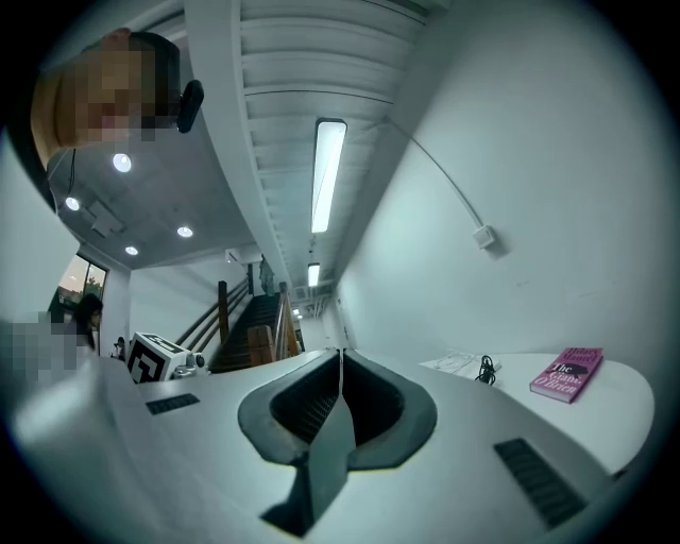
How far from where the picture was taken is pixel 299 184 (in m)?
1.52

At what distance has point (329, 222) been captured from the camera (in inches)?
87.29

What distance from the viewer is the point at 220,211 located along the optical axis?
2102mm

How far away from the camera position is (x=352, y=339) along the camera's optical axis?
3262 mm

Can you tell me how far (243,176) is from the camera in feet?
3.38

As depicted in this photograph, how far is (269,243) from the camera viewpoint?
1.90 meters

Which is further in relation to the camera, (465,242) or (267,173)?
(267,173)

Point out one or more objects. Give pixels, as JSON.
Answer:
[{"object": "hair dryer", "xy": [487, 369]}]

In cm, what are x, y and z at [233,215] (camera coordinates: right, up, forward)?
(-179.0, 88.5, 226.4)

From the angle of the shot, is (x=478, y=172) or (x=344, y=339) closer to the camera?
(x=478, y=172)

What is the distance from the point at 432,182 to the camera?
0.85 metres

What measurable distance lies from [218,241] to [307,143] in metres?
2.67

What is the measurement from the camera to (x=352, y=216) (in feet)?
7.21

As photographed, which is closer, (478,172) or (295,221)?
(478,172)

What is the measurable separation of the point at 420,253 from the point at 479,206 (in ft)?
1.76

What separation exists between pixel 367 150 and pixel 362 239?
3.368 ft

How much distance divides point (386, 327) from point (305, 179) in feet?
6.12

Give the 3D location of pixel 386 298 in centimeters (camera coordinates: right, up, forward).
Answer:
(48.4, -32.0, 169.9)
